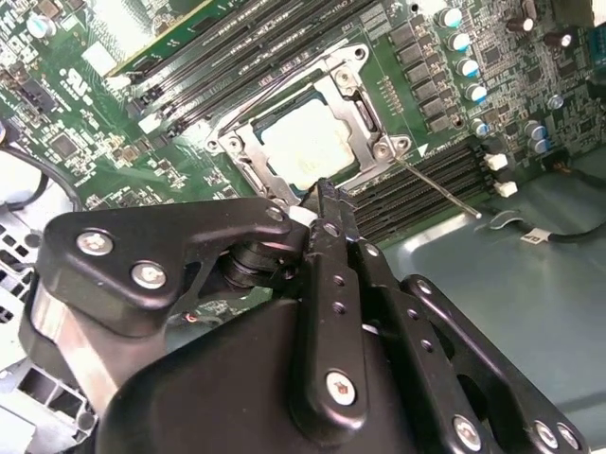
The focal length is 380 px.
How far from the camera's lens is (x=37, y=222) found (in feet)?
0.84

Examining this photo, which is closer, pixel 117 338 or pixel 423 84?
pixel 117 338

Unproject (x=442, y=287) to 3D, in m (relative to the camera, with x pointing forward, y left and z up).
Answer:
(0.212, -0.080, -0.035)

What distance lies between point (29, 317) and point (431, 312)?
97 mm

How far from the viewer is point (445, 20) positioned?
175 millimetres

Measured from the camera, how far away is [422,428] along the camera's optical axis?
66mm

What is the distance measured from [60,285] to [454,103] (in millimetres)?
202

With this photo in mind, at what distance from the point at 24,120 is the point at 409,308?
0.23 metres

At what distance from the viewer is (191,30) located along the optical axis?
16.8cm

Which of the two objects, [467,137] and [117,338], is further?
[467,137]

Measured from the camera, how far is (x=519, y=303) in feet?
0.59

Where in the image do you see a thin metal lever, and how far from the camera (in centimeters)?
[441,190], 22.7 centimeters

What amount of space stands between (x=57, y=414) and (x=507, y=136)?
1.033 ft

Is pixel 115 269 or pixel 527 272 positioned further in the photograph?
pixel 527 272

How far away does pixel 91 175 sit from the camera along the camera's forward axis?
8.85 inches

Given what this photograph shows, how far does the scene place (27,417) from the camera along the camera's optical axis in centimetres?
22.0

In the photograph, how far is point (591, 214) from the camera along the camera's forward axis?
189mm

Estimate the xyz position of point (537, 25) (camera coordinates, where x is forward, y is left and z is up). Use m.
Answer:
(0.183, -0.116, 0.099)
